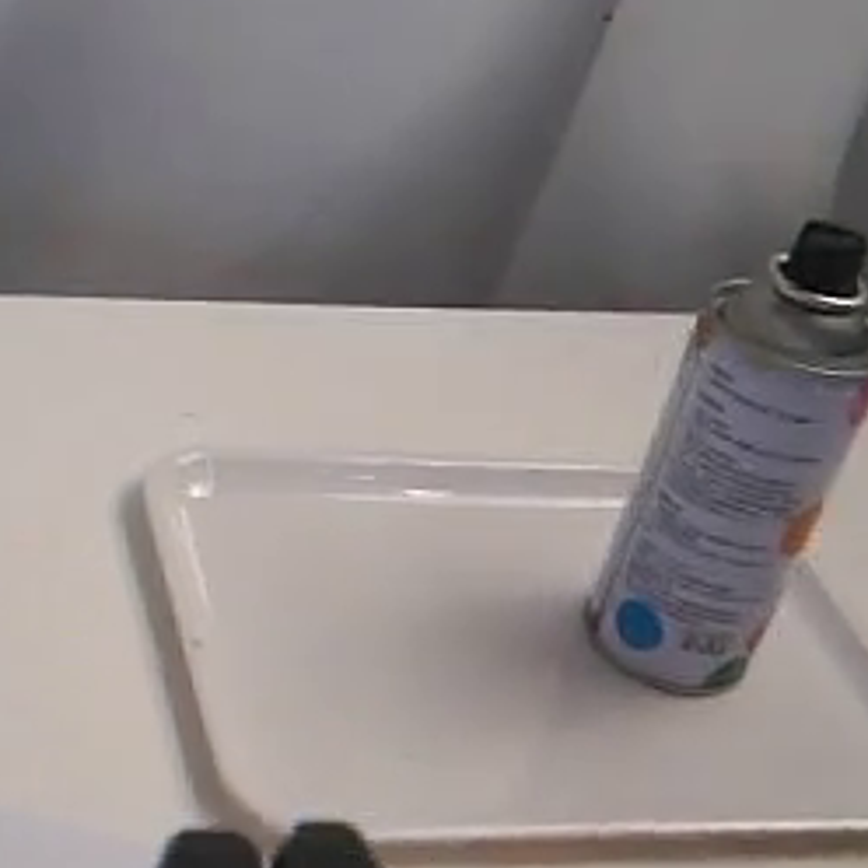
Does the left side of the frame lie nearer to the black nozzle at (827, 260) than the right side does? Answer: no
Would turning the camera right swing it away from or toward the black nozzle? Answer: toward
